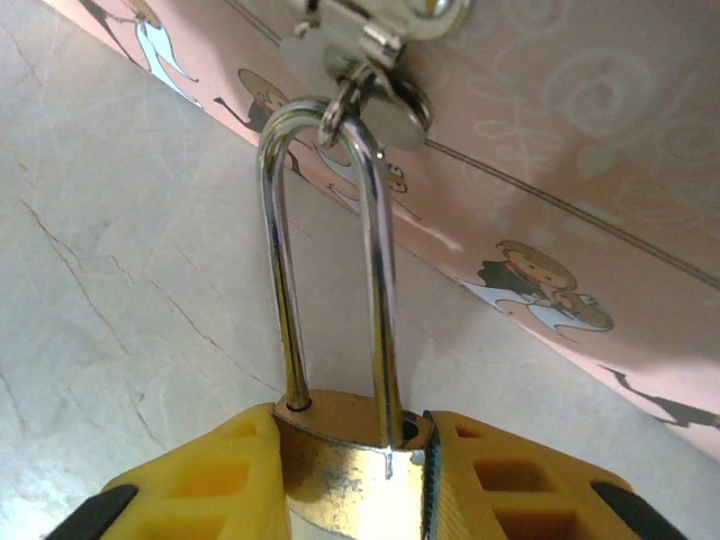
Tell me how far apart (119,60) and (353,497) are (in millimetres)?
124

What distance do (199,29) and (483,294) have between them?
7.8cm

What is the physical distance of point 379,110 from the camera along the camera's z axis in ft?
0.177

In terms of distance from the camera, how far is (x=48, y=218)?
109 millimetres

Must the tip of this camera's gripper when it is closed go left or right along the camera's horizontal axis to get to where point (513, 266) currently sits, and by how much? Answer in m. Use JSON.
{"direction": "right", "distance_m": 0.026}

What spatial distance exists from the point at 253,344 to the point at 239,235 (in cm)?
2.7

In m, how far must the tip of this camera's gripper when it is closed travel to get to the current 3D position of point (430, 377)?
0.023

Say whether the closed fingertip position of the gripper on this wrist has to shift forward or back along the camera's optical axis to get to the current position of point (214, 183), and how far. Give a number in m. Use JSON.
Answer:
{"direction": "forward", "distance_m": 0.020}

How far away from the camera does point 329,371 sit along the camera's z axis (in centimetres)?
10.4

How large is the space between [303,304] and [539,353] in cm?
5.9

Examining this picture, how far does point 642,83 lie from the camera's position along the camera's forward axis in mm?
34

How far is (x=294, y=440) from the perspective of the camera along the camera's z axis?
0.264 feet

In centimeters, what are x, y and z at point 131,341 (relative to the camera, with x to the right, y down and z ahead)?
(-5.3, 1.6, 10.3)

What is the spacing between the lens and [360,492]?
0.076 m

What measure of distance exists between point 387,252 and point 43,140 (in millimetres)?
105

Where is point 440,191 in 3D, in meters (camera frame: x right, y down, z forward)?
(0.013, -0.012, 0.068)

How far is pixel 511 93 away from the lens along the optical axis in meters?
0.042

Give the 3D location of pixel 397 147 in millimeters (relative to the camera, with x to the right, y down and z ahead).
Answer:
(6, -17, 59)

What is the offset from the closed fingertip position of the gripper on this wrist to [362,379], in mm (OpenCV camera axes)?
(0, -10, 11)

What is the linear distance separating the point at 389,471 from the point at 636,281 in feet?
0.156

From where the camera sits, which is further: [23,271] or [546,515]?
[23,271]

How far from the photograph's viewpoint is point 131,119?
116 millimetres

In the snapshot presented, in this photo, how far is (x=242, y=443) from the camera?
0.076 m

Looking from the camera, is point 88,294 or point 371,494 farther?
point 88,294

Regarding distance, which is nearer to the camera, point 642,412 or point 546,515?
point 546,515
